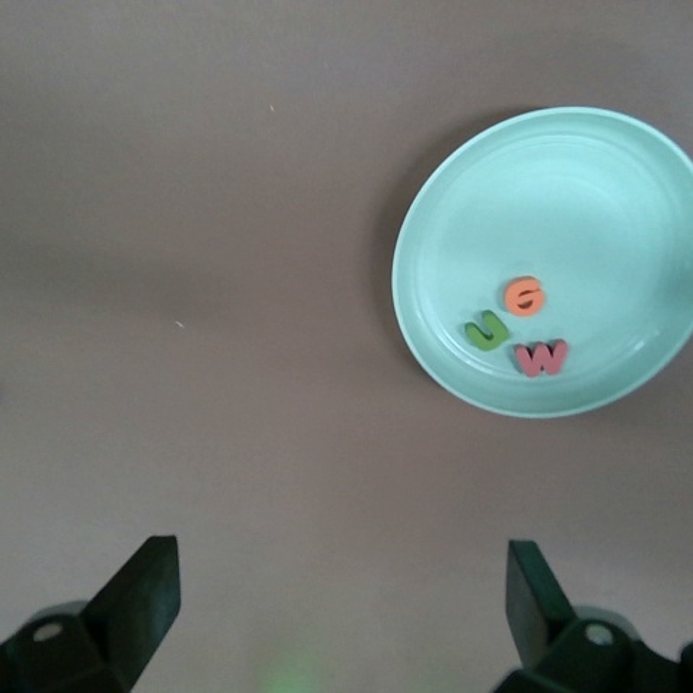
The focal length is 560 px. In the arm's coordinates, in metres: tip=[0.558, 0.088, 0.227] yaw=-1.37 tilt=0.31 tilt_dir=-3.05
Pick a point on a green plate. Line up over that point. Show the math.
Green plate: pixel (555, 262)
Spot straight below the gripper: (376, 293)
Offset right in the picture ~ 0.116 m
Offset up in the picture ~ 0.023 m
Picture right, in the arm's axes = (cos(yaw), sin(yaw)) = (cos(-1.37), sin(-1.37)) = (0.199, -0.980)
Picture up, in the arm's axes = (-sin(yaw), cos(yaw)) = (0.980, 0.199)
Move = offset right * picture right + offset up * picture up = 0.116 * (0.199, -0.980) + 0.023 * (0.980, 0.199) = (0.046, -0.109) m
Target = tip + move = (0.558, 0.088) + (0.046, -0.109) = (0.604, -0.021) m
Length of the move = sqrt(0.046**2 + (-0.109)**2) = 0.118 m
Already lined up (within 0.02 m)? 0.118 >= 0.02, so no
